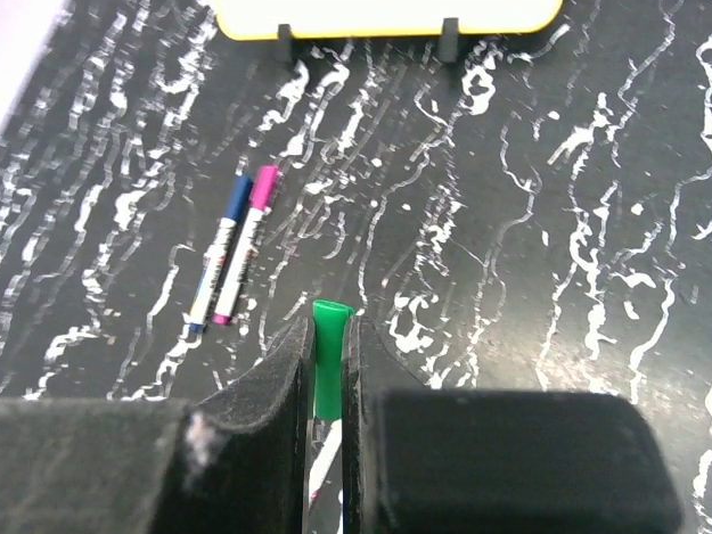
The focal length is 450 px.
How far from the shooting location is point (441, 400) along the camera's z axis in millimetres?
33

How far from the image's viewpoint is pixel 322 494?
0.30 m

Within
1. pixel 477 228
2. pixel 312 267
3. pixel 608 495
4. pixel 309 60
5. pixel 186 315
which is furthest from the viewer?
pixel 309 60

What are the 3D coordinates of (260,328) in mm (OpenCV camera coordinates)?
(-76, 49, 356)

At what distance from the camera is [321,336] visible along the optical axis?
0.15 m

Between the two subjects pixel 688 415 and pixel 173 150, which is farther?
pixel 173 150

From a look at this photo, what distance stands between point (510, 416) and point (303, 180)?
1.196 ft

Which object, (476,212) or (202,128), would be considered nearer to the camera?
(476,212)

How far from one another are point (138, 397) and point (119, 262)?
0.13m

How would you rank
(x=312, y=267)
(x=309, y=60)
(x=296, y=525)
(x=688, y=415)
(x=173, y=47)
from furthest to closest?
1. (x=173, y=47)
2. (x=309, y=60)
3. (x=312, y=267)
4. (x=688, y=415)
5. (x=296, y=525)

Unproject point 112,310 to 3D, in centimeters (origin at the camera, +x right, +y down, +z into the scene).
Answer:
(-22.6, 4.0, 41.4)

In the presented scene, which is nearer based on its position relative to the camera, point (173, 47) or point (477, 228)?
point (477, 228)

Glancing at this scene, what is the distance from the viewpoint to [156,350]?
1.260 ft

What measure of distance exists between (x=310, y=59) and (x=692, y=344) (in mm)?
375

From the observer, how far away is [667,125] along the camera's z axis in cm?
29.8

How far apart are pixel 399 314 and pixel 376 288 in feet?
0.09

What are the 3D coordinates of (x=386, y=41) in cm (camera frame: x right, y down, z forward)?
(2.7, -19.9, 39.6)

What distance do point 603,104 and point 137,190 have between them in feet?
1.37

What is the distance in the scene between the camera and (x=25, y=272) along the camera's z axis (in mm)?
468

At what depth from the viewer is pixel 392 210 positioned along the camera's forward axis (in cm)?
34.8

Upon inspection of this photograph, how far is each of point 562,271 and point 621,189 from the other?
68mm

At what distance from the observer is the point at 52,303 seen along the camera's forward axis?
17.40 inches

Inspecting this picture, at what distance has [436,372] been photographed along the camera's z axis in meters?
0.30
